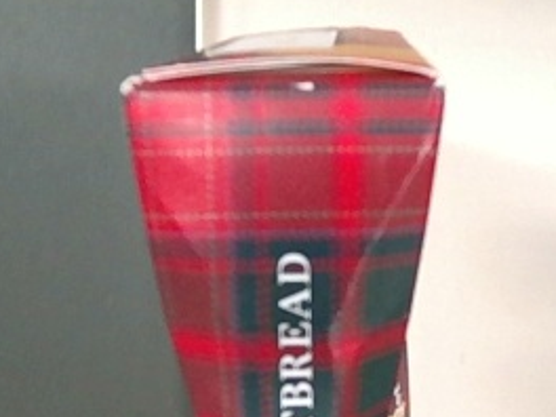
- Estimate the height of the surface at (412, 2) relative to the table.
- ~0.00 meters
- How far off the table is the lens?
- ~0.40 meters
